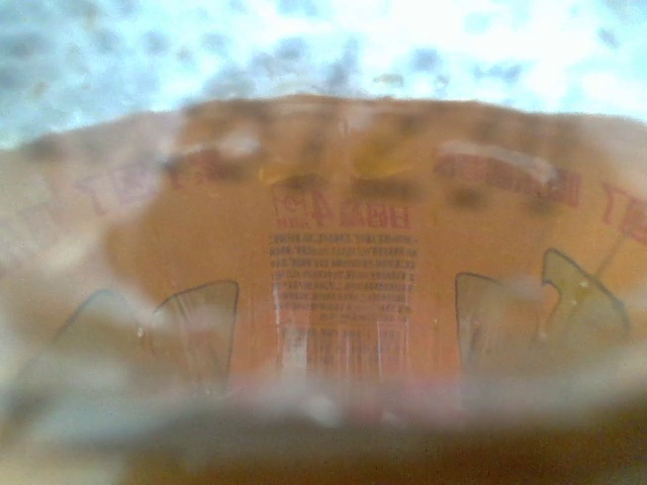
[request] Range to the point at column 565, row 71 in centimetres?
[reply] 19.5 centimeters
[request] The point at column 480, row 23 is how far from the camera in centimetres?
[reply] 19.0 centimeters
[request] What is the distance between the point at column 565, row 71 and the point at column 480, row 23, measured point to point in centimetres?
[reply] 4.9 centimeters
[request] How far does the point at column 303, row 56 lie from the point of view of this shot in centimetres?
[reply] 18.1 centimeters
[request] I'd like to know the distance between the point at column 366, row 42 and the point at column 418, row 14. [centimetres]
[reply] 2.9 centimeters
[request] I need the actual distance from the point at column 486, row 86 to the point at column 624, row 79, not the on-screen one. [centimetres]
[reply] 7.4 centimeters
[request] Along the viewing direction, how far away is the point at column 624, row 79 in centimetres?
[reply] 19.9 centimeters
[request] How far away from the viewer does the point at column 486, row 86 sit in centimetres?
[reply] 19.1 centimeters
